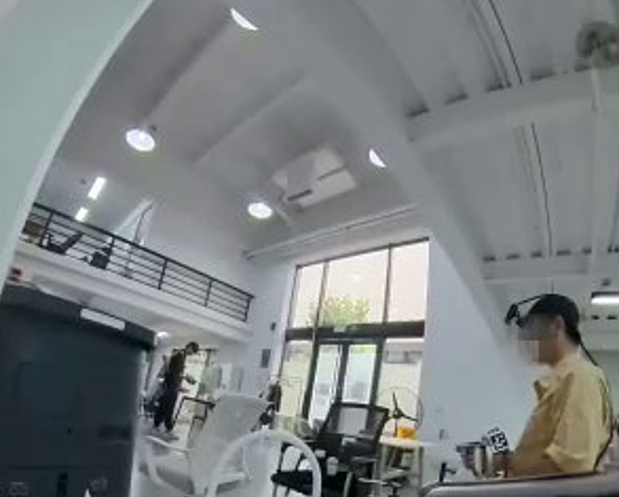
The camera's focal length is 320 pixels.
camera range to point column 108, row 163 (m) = 5.33
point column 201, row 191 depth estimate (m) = 6.62
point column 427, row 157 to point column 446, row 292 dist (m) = 3.67
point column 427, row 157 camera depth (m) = 2.03
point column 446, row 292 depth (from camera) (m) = 5.14
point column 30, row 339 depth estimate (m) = 0.54
